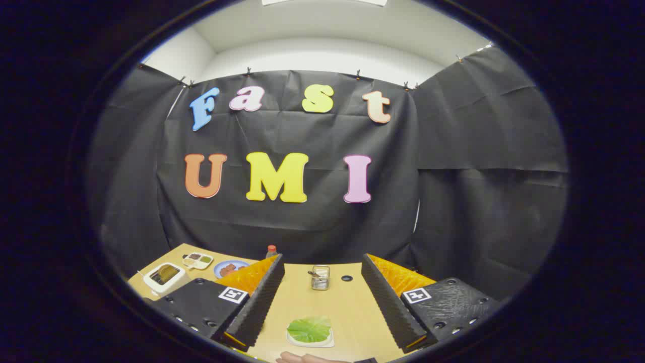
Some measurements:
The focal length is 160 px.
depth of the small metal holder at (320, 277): 55 centimeters
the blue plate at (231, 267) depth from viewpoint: 58 centimeters
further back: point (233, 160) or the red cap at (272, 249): point (233, 160)
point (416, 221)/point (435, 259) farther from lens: point (416, 221)
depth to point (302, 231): 89 centimeters
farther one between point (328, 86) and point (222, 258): point (328, 86)
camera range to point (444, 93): 61 centimeters
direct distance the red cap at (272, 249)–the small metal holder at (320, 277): 23 centimeters
